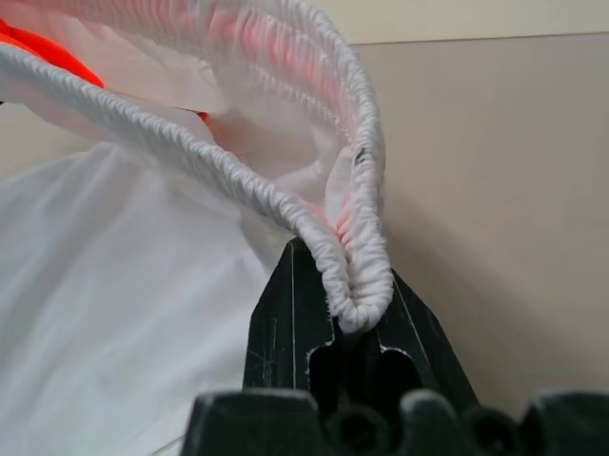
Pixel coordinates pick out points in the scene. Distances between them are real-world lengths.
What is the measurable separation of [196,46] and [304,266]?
0.365 ft

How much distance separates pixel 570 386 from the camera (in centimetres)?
11.8

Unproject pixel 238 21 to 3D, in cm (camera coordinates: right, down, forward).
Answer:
(-2.0, -6.4, 11.8)

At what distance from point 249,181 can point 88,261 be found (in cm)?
18.1

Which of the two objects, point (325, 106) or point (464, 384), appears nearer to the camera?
point (464, 384)

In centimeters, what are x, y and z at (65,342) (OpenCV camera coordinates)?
(-11.8, 5.9, 18.7)

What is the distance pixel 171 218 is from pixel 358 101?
0.505 feet

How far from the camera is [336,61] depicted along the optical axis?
94 millimetres

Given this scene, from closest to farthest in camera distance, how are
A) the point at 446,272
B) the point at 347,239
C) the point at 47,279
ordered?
the point at 347,239
the point at 446,272
the point at 47,279

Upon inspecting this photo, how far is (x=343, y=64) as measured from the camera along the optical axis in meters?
0.090

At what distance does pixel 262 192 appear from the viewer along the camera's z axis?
0.248ft

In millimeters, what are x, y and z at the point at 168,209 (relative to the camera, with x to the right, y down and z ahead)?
(-75, -9, 214)

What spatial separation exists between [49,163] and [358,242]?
28.7 centimetres

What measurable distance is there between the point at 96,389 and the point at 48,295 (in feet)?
0.255

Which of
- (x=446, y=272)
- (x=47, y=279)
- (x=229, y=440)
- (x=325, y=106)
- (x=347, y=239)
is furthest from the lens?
(x=47, y=279)

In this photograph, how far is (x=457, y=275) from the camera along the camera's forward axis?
0.153m

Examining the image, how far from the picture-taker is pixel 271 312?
0.205 feet

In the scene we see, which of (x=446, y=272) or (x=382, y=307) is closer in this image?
(x=382, y=307)

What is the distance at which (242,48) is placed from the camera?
0.126 metres

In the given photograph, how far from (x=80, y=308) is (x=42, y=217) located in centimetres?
8.5

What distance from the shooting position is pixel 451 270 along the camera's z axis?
0.511ft

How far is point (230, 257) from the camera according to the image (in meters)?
0.174

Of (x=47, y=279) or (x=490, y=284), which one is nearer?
(x=490, y=284)
